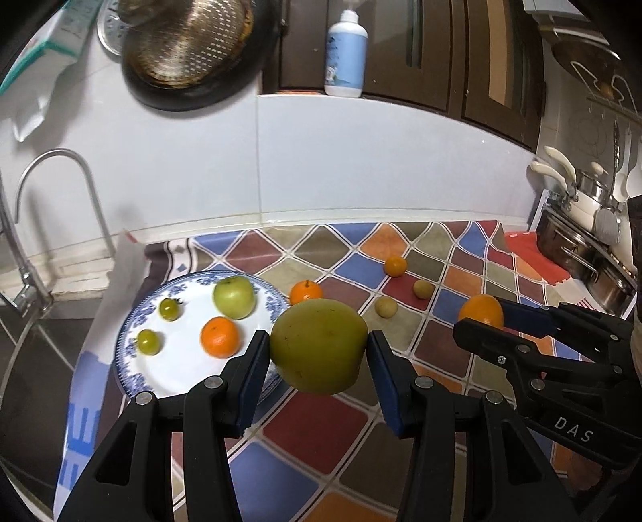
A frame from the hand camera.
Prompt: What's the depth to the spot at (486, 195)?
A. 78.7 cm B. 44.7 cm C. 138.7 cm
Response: B. 44.7 cm

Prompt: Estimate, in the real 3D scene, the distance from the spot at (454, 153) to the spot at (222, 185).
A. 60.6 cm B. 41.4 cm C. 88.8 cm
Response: B. 41.4 cm

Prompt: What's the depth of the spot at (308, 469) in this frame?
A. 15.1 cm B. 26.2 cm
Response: A. 15.1 cm

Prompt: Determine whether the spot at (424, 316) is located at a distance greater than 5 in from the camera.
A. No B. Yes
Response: B. Yes

